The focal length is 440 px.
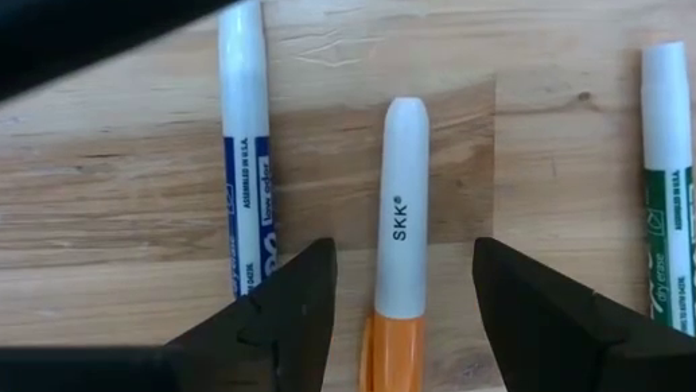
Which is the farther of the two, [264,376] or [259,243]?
[259,243]

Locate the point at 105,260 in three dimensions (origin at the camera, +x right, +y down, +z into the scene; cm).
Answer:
(-5.6, 1.5, 10.4)

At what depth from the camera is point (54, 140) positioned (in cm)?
9.8

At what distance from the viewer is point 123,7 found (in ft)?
0.305

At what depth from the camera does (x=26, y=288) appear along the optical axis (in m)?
0.104

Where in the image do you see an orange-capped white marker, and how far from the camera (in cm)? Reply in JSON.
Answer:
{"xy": [399, 235], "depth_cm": 9.9}

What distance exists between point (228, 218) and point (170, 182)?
0.055 ft

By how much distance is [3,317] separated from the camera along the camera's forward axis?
105mm

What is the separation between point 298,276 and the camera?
0.272 feet

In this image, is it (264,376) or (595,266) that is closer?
(264,376)

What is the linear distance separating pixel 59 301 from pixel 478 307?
0.099 m

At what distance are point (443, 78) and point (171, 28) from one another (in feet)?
0.201

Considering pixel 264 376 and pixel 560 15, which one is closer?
pixel 264 376

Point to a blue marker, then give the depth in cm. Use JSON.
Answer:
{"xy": [245, 152], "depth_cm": 9.3}

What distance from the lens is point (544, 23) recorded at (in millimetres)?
99

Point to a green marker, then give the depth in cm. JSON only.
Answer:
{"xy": [669, 181], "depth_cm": 10.2}

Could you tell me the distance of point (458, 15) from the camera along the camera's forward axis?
98 mm

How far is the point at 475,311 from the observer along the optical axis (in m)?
0.114

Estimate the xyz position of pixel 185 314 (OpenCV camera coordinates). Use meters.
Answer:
(-0.039, 0.029, 0.108)

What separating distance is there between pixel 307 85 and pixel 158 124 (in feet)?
0.113
